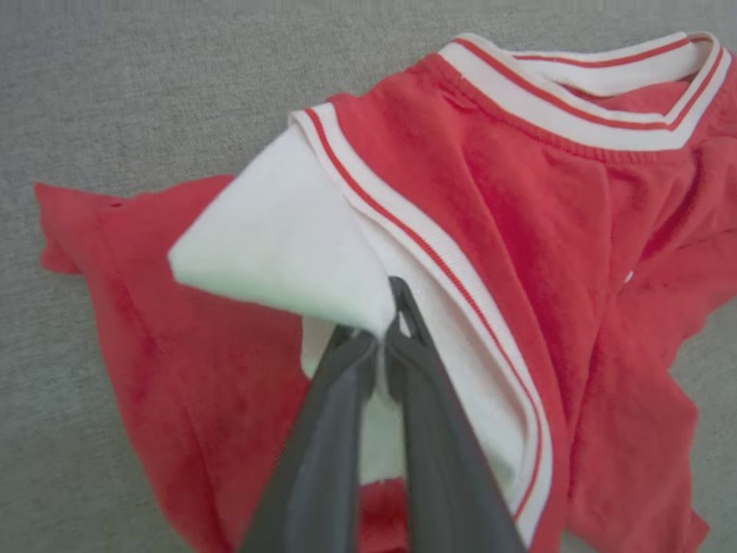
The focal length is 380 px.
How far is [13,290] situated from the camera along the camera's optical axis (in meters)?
0.116

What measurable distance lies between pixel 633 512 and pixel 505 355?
89mm

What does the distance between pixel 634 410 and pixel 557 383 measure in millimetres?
36

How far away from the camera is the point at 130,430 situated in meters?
0.118

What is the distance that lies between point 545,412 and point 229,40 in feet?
0.605

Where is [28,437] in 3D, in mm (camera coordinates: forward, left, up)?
(113, 107, -51)

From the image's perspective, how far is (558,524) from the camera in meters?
0.137

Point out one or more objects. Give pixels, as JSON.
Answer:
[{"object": "collar", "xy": [591, 100]}]

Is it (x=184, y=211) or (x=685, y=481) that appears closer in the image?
(x=184, y=211)

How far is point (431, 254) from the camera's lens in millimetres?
126

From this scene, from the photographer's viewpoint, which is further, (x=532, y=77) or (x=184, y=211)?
(x=532, y=77)

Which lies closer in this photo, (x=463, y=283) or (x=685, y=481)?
(x=463, y=283)

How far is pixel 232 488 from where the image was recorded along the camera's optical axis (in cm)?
12.0

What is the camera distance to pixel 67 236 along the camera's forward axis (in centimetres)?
11.7

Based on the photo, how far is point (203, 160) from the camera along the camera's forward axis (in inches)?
5.31

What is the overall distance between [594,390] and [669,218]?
3.58 inches

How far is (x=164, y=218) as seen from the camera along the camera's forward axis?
0.123m

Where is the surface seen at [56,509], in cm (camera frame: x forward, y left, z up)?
(11.4, 9.8, -7.3)
